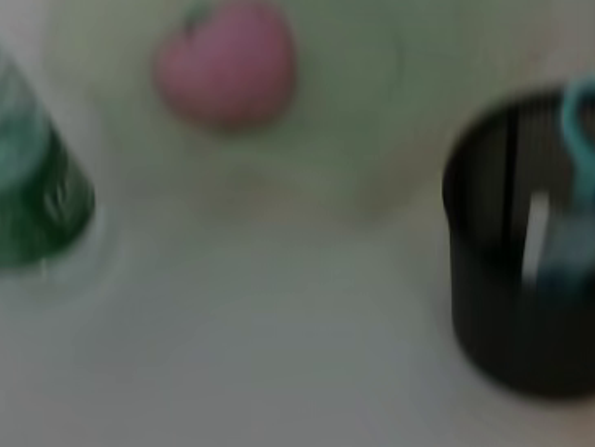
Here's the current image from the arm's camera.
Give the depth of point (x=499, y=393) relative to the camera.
375 mm
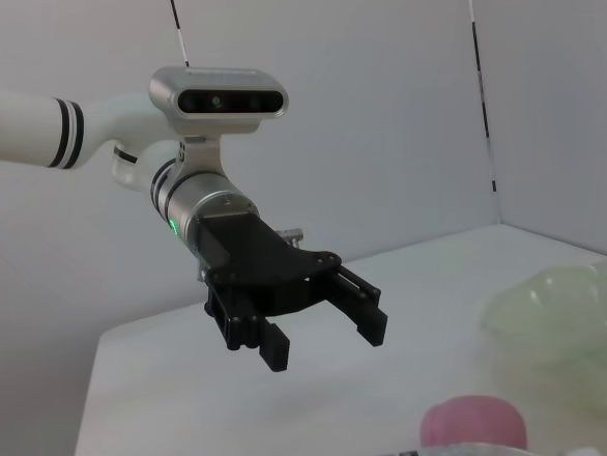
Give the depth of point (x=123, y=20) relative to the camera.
816 mm
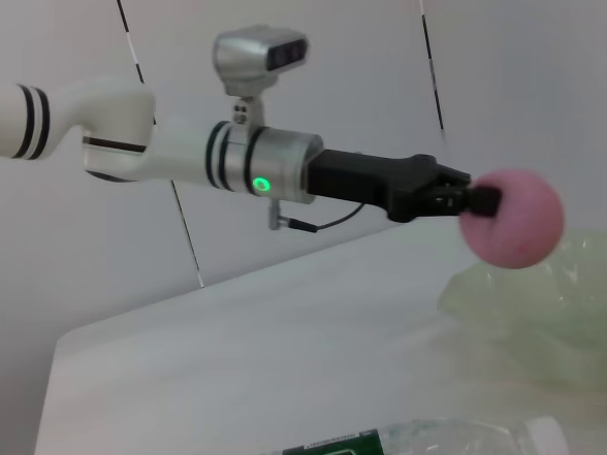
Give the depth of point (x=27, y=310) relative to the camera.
855 mm
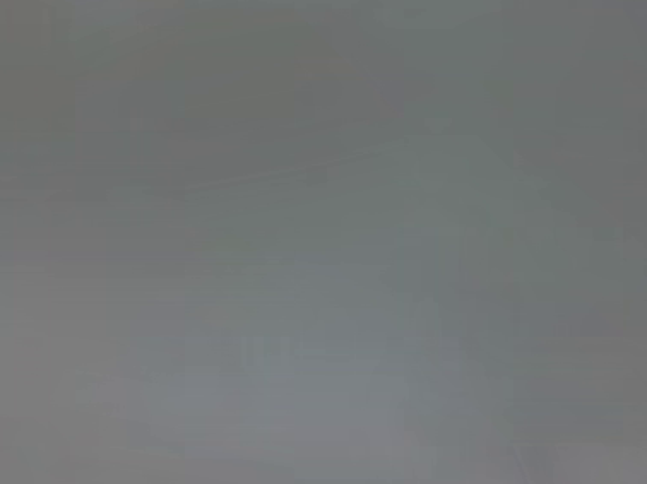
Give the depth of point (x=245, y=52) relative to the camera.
280 mm
